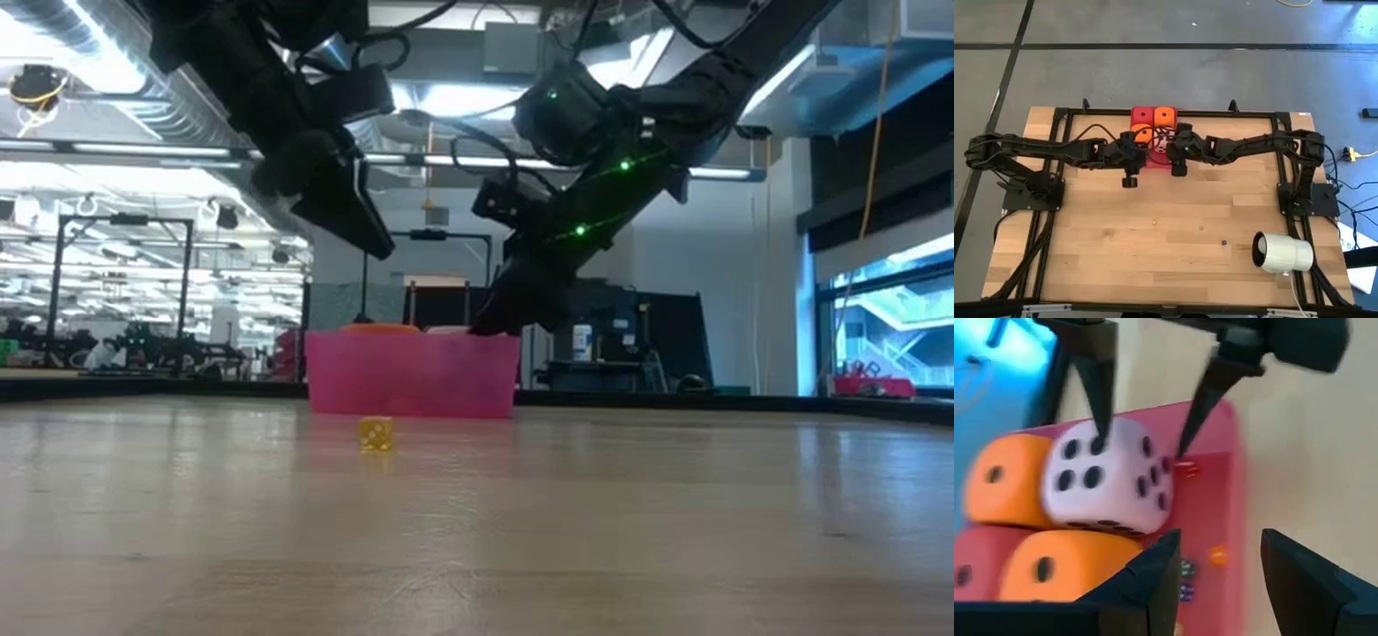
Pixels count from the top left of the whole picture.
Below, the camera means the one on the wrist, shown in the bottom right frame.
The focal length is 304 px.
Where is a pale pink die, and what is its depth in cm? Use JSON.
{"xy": [1108, 478], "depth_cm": 20.4}
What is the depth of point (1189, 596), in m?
0.238
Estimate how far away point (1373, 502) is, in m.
0.213
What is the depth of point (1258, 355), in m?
0.154
